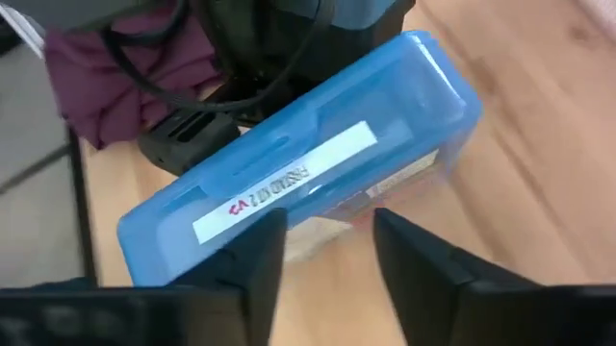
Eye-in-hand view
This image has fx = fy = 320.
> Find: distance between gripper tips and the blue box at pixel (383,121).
approx. 4.0 cm
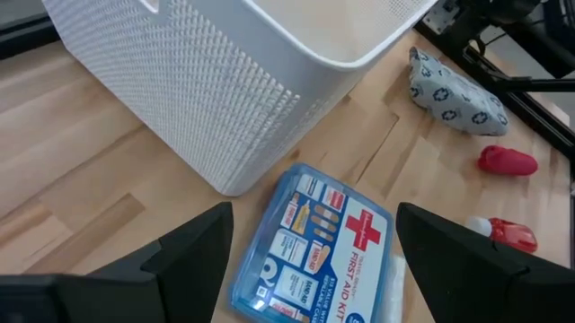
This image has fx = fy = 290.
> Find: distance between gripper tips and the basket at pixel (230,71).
approx. 10.7 cm
